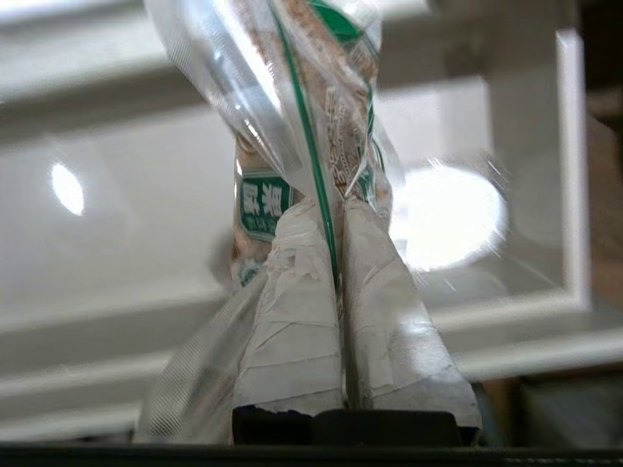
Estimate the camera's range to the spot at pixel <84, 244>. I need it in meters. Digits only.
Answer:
0.539
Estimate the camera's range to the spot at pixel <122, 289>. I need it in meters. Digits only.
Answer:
0.550
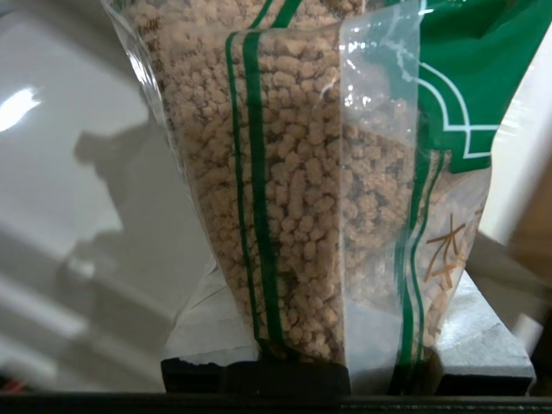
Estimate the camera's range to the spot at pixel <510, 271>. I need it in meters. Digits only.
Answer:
0.388
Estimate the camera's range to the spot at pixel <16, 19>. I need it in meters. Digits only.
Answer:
0.500
